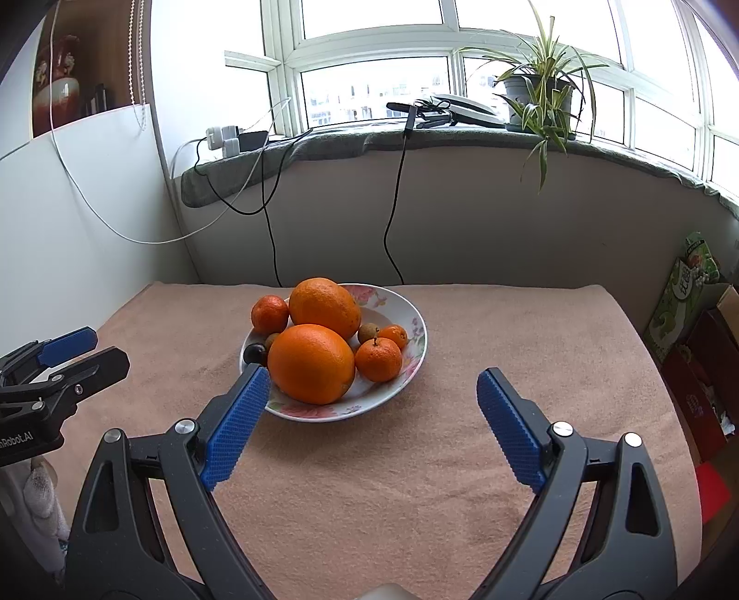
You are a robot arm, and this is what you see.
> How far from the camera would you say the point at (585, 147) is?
around 12.9 inches
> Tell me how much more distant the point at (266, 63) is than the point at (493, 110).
around 6.1 inches
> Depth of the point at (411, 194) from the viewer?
around 17.2 inches
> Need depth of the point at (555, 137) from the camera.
around 9.8 inches
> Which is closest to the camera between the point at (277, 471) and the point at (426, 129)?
the point at (277, 471)
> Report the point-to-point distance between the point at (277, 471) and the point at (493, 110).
around 36.1 inches
